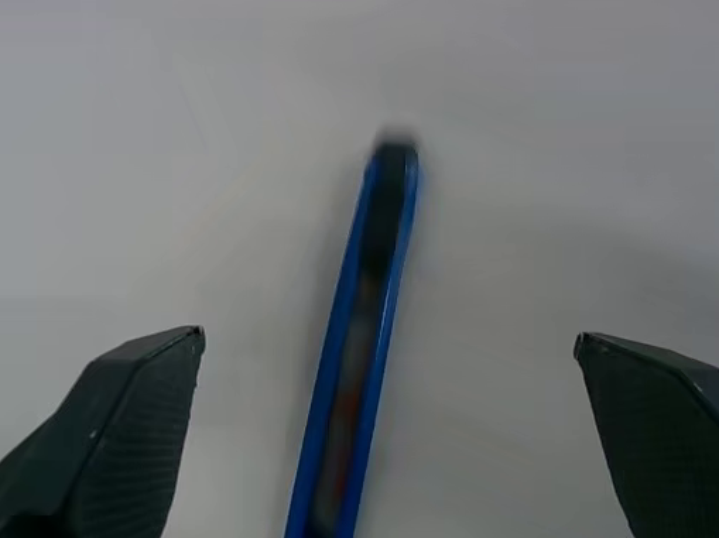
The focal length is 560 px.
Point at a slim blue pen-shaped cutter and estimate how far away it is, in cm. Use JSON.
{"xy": [327, 494], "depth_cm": 12.9}
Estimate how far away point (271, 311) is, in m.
0.150
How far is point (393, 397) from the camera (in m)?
0.139
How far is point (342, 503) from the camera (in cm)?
12.9
